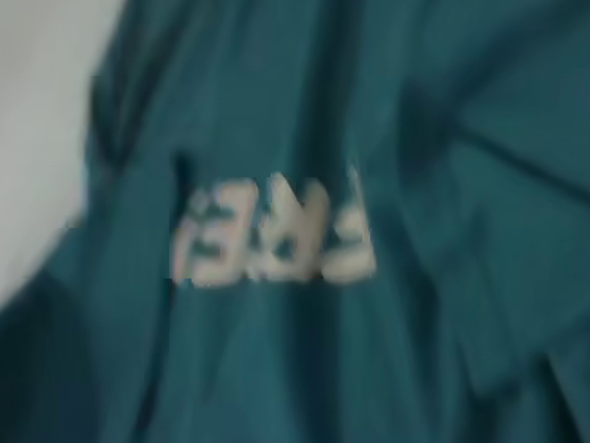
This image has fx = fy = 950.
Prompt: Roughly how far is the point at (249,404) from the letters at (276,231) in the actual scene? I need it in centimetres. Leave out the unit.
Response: 7.3

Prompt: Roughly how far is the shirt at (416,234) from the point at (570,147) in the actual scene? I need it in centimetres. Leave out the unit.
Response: 6.2

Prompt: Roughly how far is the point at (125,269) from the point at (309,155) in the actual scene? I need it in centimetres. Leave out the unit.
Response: 15.4

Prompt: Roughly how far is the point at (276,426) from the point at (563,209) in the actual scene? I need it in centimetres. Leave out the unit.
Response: 14.6

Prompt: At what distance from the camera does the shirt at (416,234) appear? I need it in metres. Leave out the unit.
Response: 0.337

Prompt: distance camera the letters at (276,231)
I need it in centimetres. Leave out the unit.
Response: 41.2

